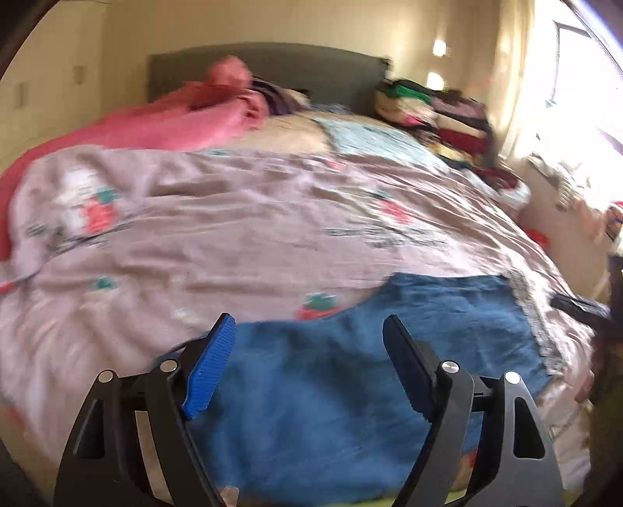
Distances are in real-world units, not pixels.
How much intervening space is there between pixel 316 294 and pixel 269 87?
1527 mm

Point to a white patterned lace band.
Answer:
[534, 312]

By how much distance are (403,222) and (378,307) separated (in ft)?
0.75

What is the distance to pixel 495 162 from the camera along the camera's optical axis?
1.37 meters

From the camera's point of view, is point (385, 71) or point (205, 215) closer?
point (205, 215)

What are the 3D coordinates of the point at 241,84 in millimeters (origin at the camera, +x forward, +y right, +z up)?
(894, -321, 824)

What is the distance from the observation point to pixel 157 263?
27.3 centimetres

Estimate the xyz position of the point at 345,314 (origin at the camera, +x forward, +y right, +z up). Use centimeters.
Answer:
(23.7, 3.7, -5.9)

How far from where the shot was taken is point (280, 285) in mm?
279

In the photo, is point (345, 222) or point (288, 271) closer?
point (288, 271)

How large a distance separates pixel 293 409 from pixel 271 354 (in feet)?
0.17

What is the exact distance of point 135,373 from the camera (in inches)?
6.35

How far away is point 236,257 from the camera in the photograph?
0.30 m

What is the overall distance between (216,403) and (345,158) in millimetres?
697

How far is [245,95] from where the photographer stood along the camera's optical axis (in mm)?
916

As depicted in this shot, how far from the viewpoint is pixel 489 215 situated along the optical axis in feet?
1.69

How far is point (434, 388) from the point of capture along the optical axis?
0.06 m
